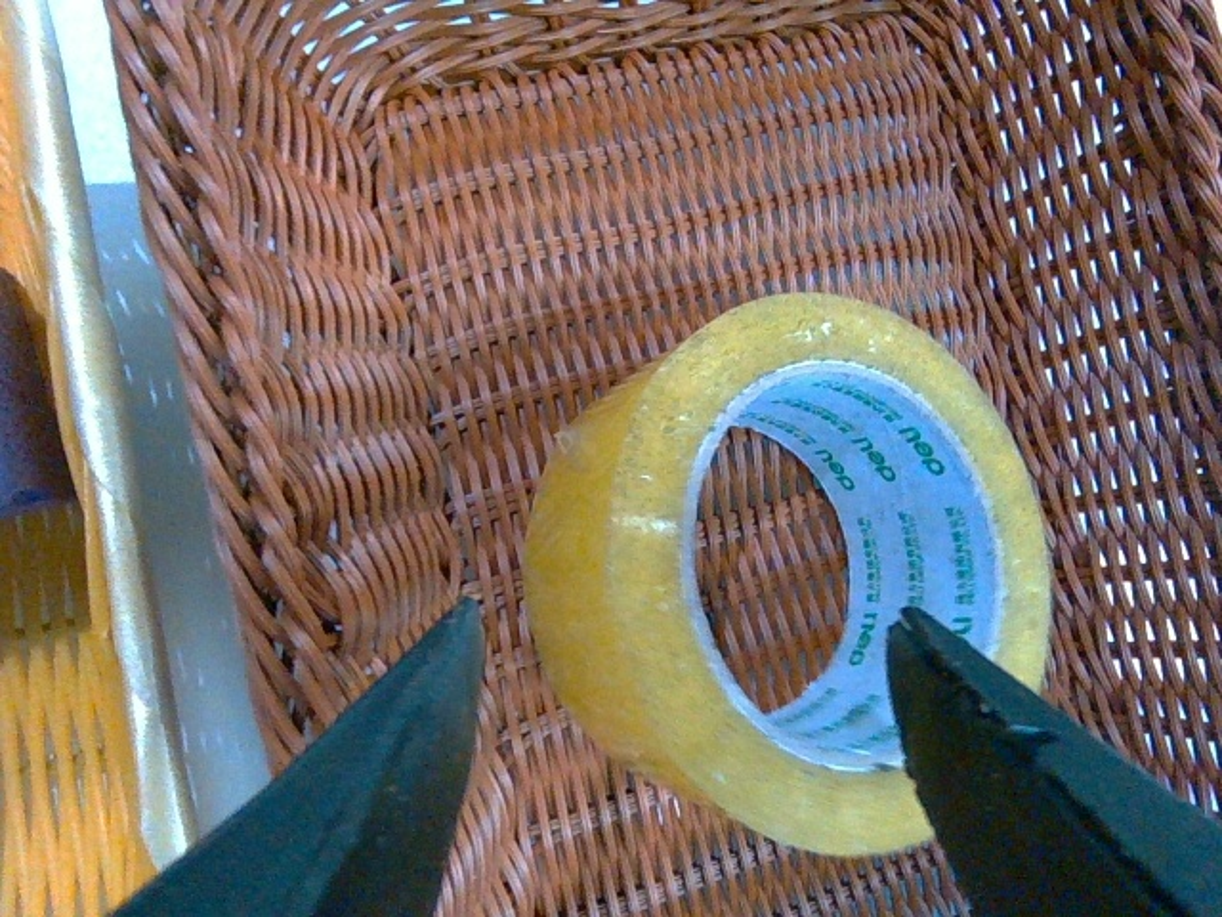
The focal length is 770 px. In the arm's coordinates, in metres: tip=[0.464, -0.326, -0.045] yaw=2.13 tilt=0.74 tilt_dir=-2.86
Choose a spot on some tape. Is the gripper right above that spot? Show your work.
Tape: pixel (631, 574)
Spot straight below the gripper: (601, 623)
Offset right in the picture ~ 0.004 m
Offset up in the picture ~ 0.009 m
Picture right, in the arm's axes = (cos(yaw), sin(yaw)) = (cos(2.13), sin(2.13)) = (-0.531, 0.848)
Picture up, in the arm's axes = (-sin(yaw), cos(yaw)) = (-0.848, -0.531)
Move = offset right * picture right + offset up * picture up = 0.004 * (-0.531, 0.848) + 0.009 * (-0.848, -0.531) = (-0.010, -0.001) m
Goal = tip + move = (0.464, -0.326) + (-0.010, -0.001) = (0.454, -0.327) m
Length of the move = sqrt((-0.010)**2 + (-0.001)**2) = 0.010 m
Lined up (within 0.02 m)? 0.010 < 0.02, so yes
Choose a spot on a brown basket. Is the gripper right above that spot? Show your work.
Brown basket: pixel (571, 191)
Spot straight below the gripper: (601, 623)
Offset right in the picture ~ 0.002 m
Offset up in the picture ~ 0.117 m
Picture right, in the arm's axes = (cos(yaw), sin(yaw)) = (cos(2.13), sin(2.13)) = (-0.531, 0.848)
Picture up, in the arm's axes = (-sin(yaw), cos(yaw)) = (-0.848, -0.531)
Move = offset right * picture right + offset up * picture up = 0.002 * (-0.531, 0.848) + 0.117 * (-0.848, -0.531) = (-0.100, -0.060) m
Goal = tip + move = (0.464, -0.326) + (-0.100, -0.060) = (0.364, -0.386) m
Length of the move = sqrt((-0.100)**2 + (-0.060)**2) = 0.117 m
Lined up (within 0.02 m)? 0.117 >= 0.02, so no
